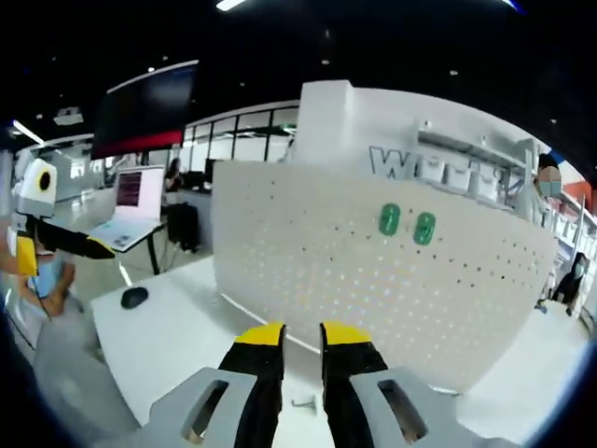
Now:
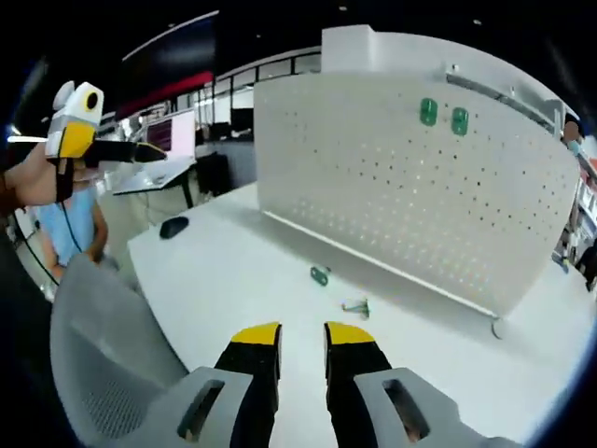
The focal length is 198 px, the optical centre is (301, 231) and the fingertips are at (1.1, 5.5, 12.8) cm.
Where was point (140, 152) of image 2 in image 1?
[91, 247]
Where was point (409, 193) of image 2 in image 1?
[365, 299]
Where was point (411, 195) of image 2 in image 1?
[367, 301]
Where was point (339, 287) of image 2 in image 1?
[288, 383]
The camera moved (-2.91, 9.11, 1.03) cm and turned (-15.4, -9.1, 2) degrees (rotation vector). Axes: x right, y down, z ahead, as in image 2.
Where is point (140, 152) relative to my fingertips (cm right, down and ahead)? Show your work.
Match in image 1: (91, 247)
Lens distortion: too large to triangulate
Estimated depth ≈ 16.7 cm
Right of the camera ≈ -19.8 cm
Down from the camera ≈ -9.6 cm
From the fingertips = (right, down, depth) - fingertips = (-19.8, -9.6, 16.7) - (1.1, 5.5, 12.8) = (-20.9, -15.1, 3.9) cm
Between the fingers? no
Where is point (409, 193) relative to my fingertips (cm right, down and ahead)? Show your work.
Match in image 1: (365, 299)
Lens distortion: too large to triangulate
Estimated depth ≈ 29.4 cm
Right of the camera ≈ 18.0 cm
Down from the camera ≈ -6.3 cm
From the fingertips = (right, down, depth) - fingertips = (18.0, -6.3, 29.4) - (1.1, 5.5, 12.8) = (16.9, -11.8, 16.6) cm
Between the fingers? no
